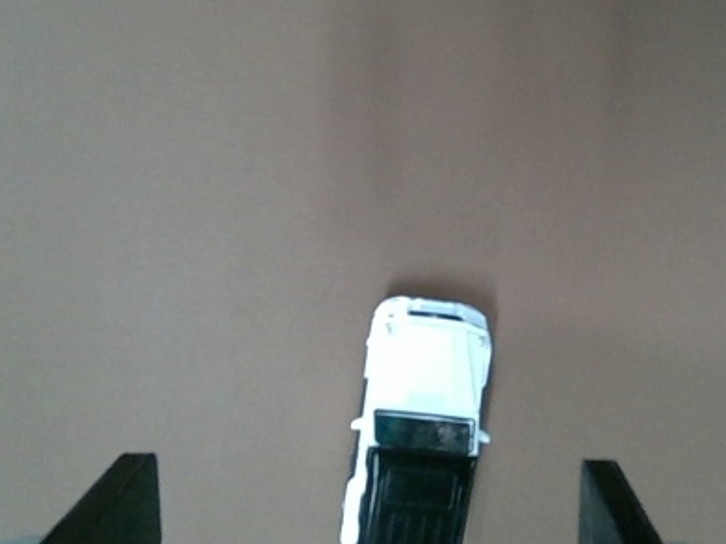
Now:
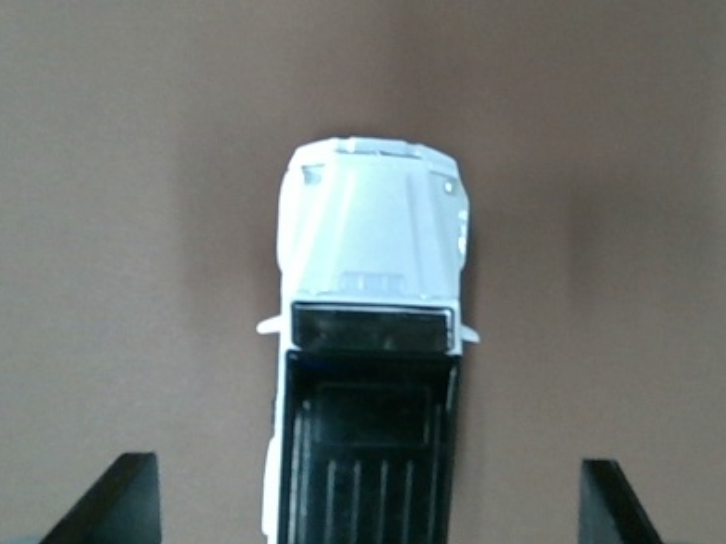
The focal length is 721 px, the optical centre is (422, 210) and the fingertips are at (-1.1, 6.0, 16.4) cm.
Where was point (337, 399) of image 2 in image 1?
[399, 478]
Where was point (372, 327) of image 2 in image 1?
[423, 430]
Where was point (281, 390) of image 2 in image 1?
[365, 466]
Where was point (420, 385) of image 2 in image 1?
[450, 473]
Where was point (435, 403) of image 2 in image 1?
[458, 485]
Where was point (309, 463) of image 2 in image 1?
[379, 513]
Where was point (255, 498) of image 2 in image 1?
[336, 515]
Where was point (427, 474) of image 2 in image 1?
[450, 525]
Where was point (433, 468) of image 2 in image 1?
[454, 522]
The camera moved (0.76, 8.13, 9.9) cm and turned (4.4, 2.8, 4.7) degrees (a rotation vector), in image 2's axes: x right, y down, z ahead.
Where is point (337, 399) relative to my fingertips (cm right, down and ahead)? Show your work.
Same point in image 1: (399, 478)
Lens distortion: small
Corrected for the turn = (399, 478) rotated by (-4.4, -2.8, -4.7) degrees = (388, 546)
Disparity in y = 546 - 399 = 147 px
Pixels from centre = 546 - 210 = 336 px
Depth = (focal length * move down - pixels from centre * move ahead) / disparity = (721 * 8.13 - 336 * 9.9) / 147 = (5861.73 - 3326.4) / 147 = 2535.33 / 147 = 17.2 cm
Right of the camera = (x - centre x) * depth / focal length = (337 - 422) * 17.2 / 721 = -2.0 cm
Down from the camera = (y - centre y) * depth / focal length = (399 - 210) * 17.2 / 721 = 4.5 cm
From the fingertips = (right, down, depth) - fingertips = (-2.0, 4.5, 17.2) - (-1.1, 6.0, 16.4) = (-0.9, -1.5, 0.8) cm
Between the fingers? maybe
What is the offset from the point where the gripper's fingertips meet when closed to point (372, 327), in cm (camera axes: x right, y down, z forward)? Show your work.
Same point in image 1: (423, 430)
Lens distortion: small
Corrected for the turn = (423, 430) rotated by (-4.4, -2.8, -4.7) degrees = (408, 493)
Disparity in y = 493 - 327 = 166 px
Pixels from centre = 493 - 210 = 283 px
Depth = (focal length * move down - pixels from centre * move ahead) / disparity = (721 * 8.13 - 283 * 9.9) / 166 = (5861.73 - 2801.7) / 166 = 3060.03 / 166 = 18.4 cm
Right of the camera = (x - centre x) * depth / focal length = (372 - 422) * 18.4 / 721 = -1.3 cm
Down from the camera = (y - centre y) * depth / focal length = (327 - 210) * 18.4 / 721 = 3.0 cm
From the fingertips = (right, down, depth) - fingertips = (-1.3, 3.0, 18.4) - (-1.1, 6.0, 16.4) = (-0.2, -3.0, 2.0) cm
Between the fingers? no
